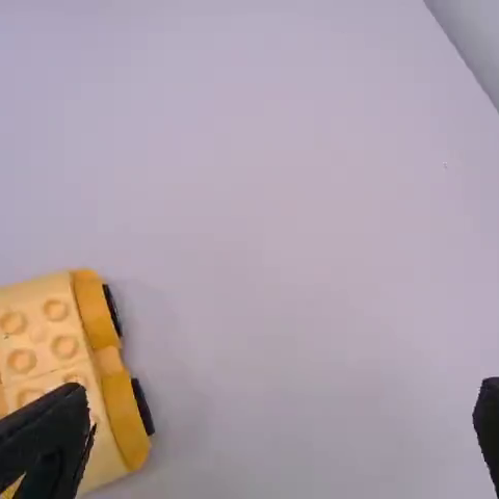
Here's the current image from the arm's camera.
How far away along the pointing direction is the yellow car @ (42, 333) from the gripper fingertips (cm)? 6.3
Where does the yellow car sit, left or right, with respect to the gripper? left
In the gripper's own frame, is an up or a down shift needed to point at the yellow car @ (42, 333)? down
